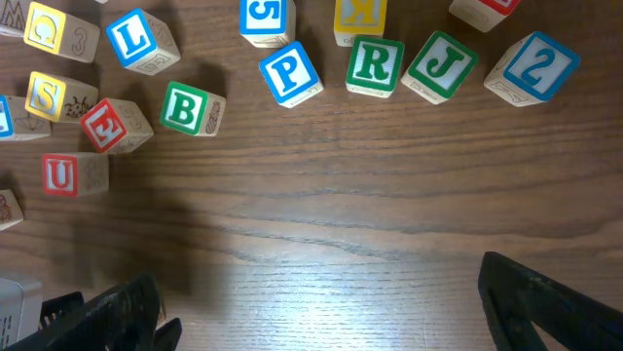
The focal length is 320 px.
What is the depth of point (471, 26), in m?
0.20
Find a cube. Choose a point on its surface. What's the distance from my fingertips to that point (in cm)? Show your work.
Where the fingertips would meet: pixel (307, 290), depth ≈ 9.5 cm
Cube: pixel (442, 66), depth ≈ 18.2 cm
Ahead = object depth − fingertip depth = 18.2 − 9.5 = 8.7 cm
Right of the fingertips ≈ 7.8 cm
Down from the fingertips ≈ -9.7 cm
Straight-line distance = √(ahead² + right² + down²) = √(8.7² + 7.8² + (-9.7)²) = 15.2 cm
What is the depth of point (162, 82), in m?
0.24
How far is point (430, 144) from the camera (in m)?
0.22
